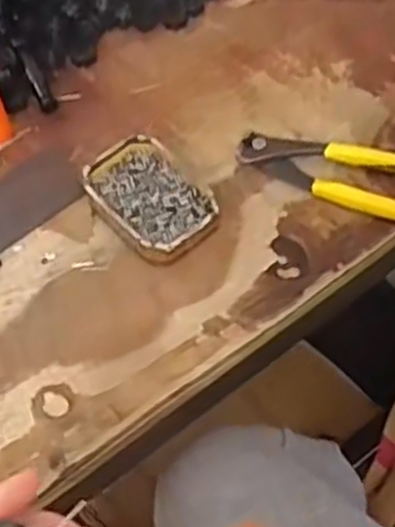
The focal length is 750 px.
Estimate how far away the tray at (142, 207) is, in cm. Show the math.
Edges: (104, 151), (197, 244)
Physical size ≈ 8.6 cm
Apparent size = √((197 - 104)² + (244 - 151)²) = 132 px
Distance = focal length · physical size / apparent size = 750 · 8.6 / 132 = 48.9 cm
